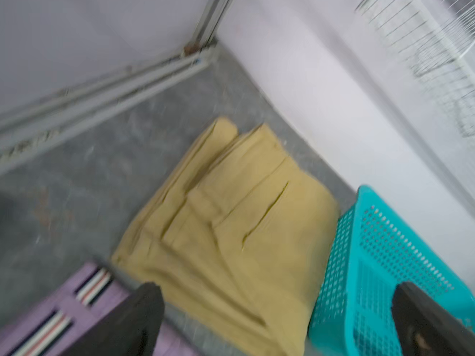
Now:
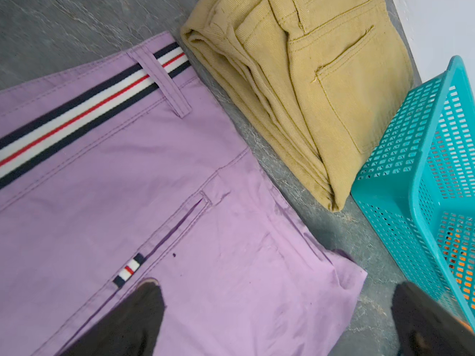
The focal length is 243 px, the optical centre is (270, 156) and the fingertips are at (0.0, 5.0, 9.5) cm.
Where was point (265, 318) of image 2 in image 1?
out of view
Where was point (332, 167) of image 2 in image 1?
[276, 329]
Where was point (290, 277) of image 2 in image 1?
out of view
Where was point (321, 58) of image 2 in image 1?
[245, 227]
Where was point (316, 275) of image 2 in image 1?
out of view
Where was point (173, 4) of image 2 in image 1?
[106, 235]
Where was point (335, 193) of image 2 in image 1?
[287, 355]
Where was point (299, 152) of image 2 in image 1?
[238, 325]
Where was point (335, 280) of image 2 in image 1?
out of view
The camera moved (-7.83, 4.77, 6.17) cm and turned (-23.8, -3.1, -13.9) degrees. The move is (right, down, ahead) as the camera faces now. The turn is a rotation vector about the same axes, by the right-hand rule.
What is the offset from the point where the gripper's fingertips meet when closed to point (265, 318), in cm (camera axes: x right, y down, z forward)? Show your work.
Same point in image 1: out of view, so can't triangulate
Depth by eye ≈ 23.7 cm
Right of the camera ≈ -0.5 cm
Down from the camera ≈ 14.8 cm
From the fingertips = (right, down, depth) - fingertips = (-0.5, 14.8, 23.7) - (0.0, 5.0, 9.5) = (-0.5, 9.8, 14.2) cm
Would the fingertips close on that exact spot? no
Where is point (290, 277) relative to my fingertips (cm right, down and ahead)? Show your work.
Same point in image 1: out of view, so can't triangulate
Depth by eye ≈ 25.9 cm
Right of the camera ≈ 2.1 cm
Down from the camera ≈ 12.1 cm
From the fingertips = (right, down, depth) - fingertips = (2.1, 12.1, 25.9) - (0.0, 5.0, 9.5) = (2.1, 7.1, 16.4) cm
Would the fingertips close on that exact spot? no
